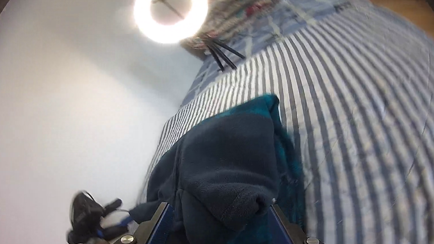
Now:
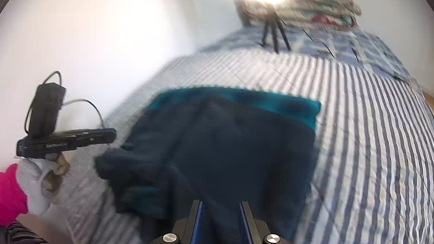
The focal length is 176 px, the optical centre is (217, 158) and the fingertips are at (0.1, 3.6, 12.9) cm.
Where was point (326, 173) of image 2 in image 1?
[311, 150]
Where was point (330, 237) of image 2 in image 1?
[342, 206]
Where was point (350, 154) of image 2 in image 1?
[326, 116]
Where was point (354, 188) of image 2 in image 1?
[345, 144]
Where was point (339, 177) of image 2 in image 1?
[325, 144]
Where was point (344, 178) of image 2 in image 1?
[331, 143]
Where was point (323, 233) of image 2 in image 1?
[332, 205]
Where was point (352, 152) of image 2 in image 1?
[328, 113]
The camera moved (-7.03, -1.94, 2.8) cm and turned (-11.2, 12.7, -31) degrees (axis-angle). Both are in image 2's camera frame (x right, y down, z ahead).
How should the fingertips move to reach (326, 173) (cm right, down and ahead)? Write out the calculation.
Match in image 1: (311, 150)
Lens distortion: too large to triangulate
Depth: about 21.1 cm
Right of the camera: about 15.1 cm
Down from the camera: about 2.1 cm
Offset = (right, down, depth) - fingertips = (15.1, 2.1, 21.1) - (0.1, 3.6, 12.9) = (15.0, -1.5, 8.2) cm
Would the fingertips close on that exact spot? no
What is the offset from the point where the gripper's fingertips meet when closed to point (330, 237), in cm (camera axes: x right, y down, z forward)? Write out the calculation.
Match in image 1: (342, 206)
Lens distortion: too large to triangulate
Depth: about 16.0 cm
Right of the camera: about 13.3 cm
Down from the camera: about 9.2 cm
Offset = (right, down, depth) - fingertips = (13.3, 9.2, 16.0) - (0.1, 3.6, 12.9) = (13.2, 5.6, 3.1) cm
Would the fingertips close on that exact spot? no
